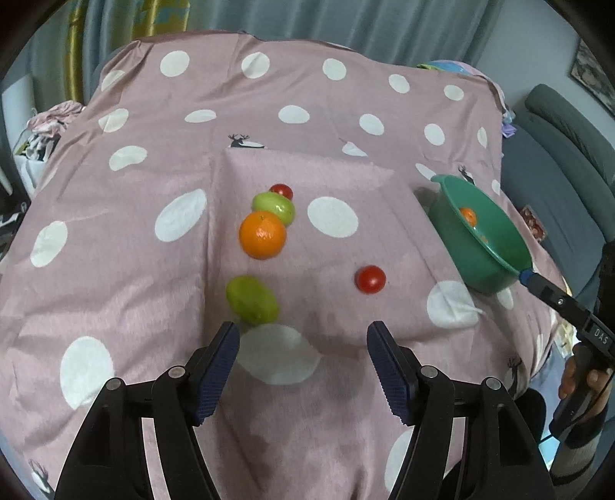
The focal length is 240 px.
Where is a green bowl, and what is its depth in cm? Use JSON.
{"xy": [490, 266], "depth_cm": 22.5}
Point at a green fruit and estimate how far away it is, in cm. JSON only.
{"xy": [253, 301], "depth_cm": 17.6}
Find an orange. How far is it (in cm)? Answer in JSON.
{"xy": [261, 230], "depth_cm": 20.7}
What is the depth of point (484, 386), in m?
0.059
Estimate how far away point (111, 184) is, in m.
0.232
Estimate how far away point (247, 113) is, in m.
0.429
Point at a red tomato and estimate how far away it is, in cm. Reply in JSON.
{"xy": [370, 278], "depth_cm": 22.6}
